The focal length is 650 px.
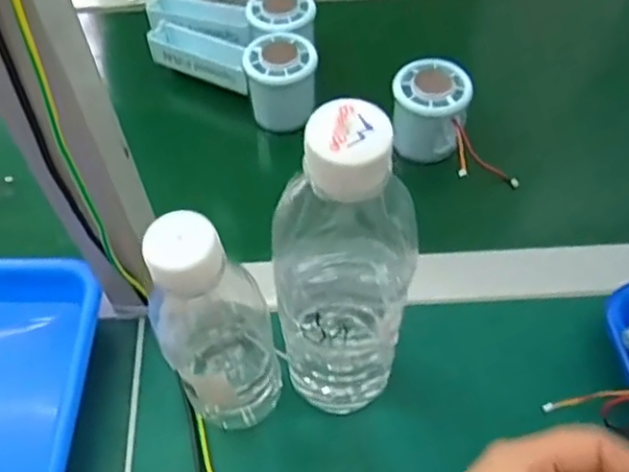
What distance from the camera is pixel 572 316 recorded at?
43.5 centimetres

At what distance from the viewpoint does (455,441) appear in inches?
15.46

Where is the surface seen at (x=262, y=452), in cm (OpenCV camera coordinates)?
(-3.2, 13.3, 38.5)

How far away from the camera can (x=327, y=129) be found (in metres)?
0.231

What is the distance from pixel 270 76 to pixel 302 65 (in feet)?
0.086

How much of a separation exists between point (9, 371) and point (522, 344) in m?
0.426

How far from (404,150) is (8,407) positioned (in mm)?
404

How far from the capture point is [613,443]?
0.916 ft

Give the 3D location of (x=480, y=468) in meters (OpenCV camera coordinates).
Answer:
(0.072, 0.101, 0.274)

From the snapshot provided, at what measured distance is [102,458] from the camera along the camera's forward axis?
0.390 m

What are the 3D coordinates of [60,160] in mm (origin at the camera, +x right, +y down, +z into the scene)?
(-119, -34, 303)

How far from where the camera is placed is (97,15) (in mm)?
623

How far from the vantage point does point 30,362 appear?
562 mm

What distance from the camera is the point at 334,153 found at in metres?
0.226

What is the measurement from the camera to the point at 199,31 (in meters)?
0.571
